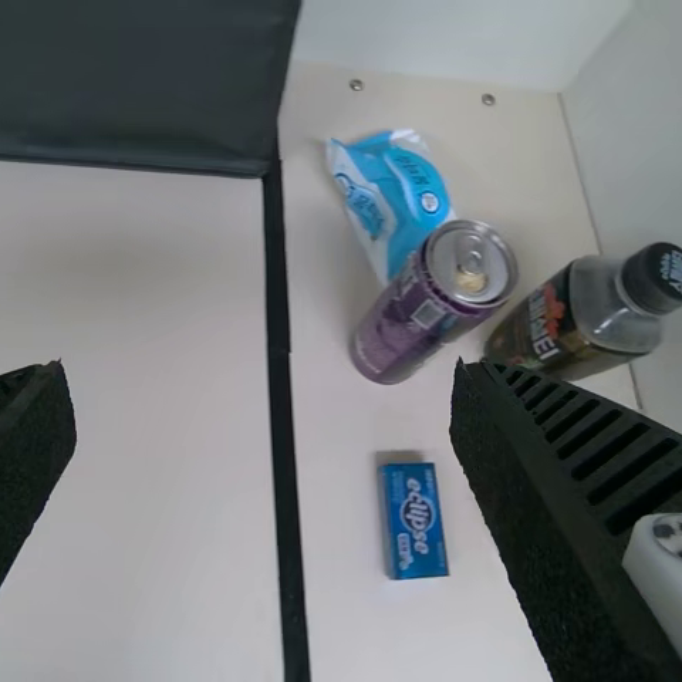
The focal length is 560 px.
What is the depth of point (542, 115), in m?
0.566
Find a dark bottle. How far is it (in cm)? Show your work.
Position in the image: (577, 320)
Opposite edges: (572, 262), (612, 367)
Size in pixels = sqrt((612 - 572)**2 + (367 - 262)**2) = 112 px
True size ~ 7.3 cm
Distance = focal length * true size / size in pixels = 560 * 7.3 / 112 = 36.5 cm
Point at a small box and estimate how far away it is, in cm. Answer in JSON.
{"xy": [414, 522], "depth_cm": 38.2}
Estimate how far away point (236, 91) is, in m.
0.387
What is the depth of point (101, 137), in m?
0.419
